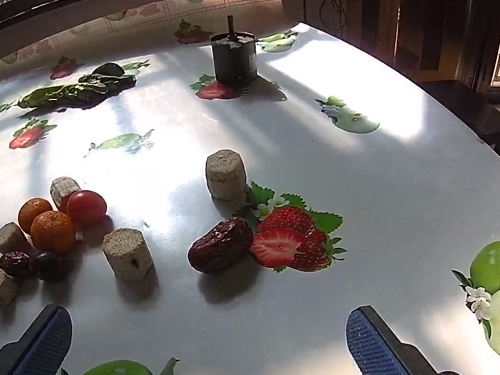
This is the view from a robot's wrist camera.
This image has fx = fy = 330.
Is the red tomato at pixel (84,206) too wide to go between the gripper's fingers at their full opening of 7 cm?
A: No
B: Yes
A
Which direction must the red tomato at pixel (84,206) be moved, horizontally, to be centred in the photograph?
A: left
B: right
B
